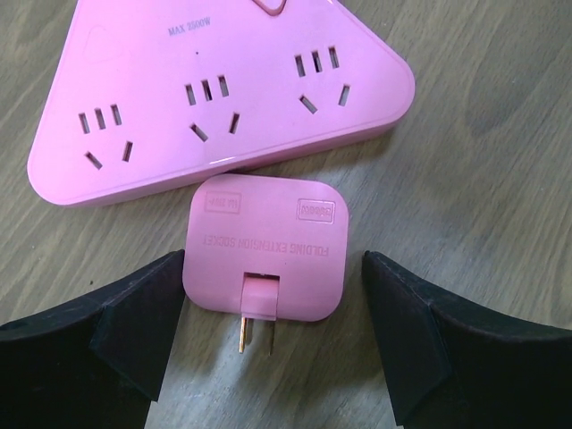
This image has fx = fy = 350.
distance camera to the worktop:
15 centimetres
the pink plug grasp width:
6 centimetres
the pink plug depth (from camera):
14 centimetres
